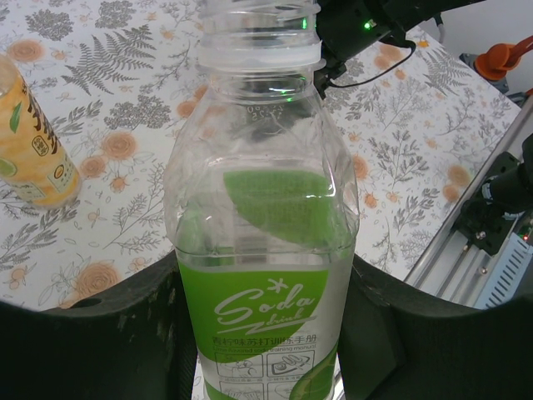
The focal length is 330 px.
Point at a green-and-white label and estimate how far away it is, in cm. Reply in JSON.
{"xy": [267, 325], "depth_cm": 9.3}
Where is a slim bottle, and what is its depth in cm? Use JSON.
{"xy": [261, 214], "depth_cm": 8.2}
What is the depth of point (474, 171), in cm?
53.0
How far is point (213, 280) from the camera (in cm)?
8.7
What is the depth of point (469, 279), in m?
0.446
